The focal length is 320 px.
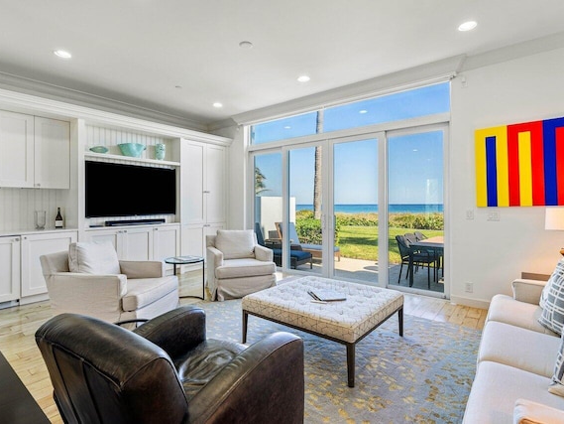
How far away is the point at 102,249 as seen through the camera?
3.17 metres

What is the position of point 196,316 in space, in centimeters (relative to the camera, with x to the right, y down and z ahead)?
(-48, 58, 177)

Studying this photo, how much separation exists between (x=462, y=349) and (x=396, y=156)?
2549 millimetres

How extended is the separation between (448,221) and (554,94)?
63.8 inches

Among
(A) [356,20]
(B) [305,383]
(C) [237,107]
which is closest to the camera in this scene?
(B) [305,383]

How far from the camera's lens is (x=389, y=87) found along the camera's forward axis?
4.15 m

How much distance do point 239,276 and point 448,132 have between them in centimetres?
311

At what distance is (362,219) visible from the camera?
4.60 m

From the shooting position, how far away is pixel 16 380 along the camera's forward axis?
1110mm

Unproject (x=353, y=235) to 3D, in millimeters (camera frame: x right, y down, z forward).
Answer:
(1053, 352, 4692)

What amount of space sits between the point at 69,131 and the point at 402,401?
4822 mm

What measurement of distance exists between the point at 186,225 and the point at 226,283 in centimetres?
191

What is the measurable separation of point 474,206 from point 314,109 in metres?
2.64

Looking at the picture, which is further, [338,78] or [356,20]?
[338,78]

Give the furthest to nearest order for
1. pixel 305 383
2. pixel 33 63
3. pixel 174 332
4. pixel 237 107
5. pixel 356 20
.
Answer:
pixel 237 107 → pixel 33 63 → pixel 356 20 → pixel 305 383 → pixel 174 332

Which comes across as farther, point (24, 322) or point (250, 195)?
point (250, 195)

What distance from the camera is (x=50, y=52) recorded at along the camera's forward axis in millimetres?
3361

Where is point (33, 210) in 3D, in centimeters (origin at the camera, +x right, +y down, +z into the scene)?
(-327, -3, 412)

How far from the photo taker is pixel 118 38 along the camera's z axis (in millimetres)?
3109

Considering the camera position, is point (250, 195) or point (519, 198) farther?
point (250, 195)

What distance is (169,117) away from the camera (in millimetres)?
5712

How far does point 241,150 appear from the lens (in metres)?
5.91

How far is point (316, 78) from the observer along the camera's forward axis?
4174 mm
